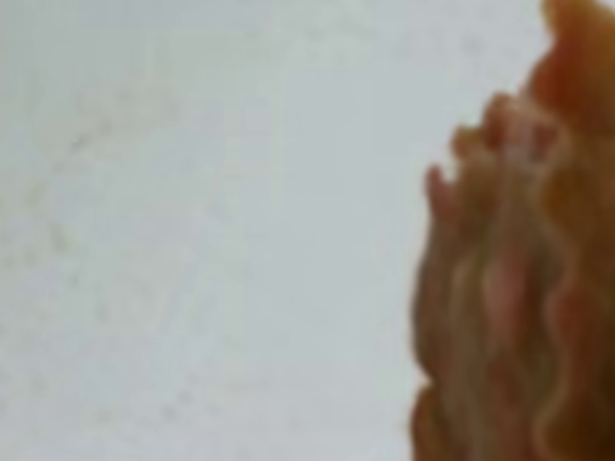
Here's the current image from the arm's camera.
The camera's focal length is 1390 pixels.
**Question:** What depth would a depth sensor at the camera report for the surface at (10, 397)? Use centimeters. A rough figure will do. Digits only.
**Answer:** 28

**Question:** Distance between the surface at (402, 290) and the surface at (246, 329) please
Use centimeters. A rough figure will do. Digits only.
**Answer:** 3

**Question:** please estimate depth for the surface at (143, 118)
Use centimeters. A rough figure will do. Digits only.
**Answer:** 28

**Question:** what is distance of the surface at (398, 267) to the camera
Use centimeters. A rough figure will do. Digits only.
**Answer:** 29

**Question:** What distance separates the surface at (393, 161) from the camera? Use centimeters. A rough figure will do. Digits only.
**Answer:** 29

